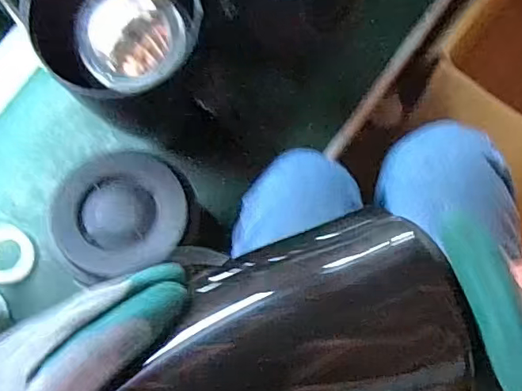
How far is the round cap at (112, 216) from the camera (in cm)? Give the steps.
Edges: (48, 216), (192, 216)
Real size ~ 11.9 cm
Size in pixels = 192 - 48 = 144 px
Focal length ~ 530 px
Depth = focal length * real size / size in pixels = 530 * 11.9 / 144 = 43.8 cm
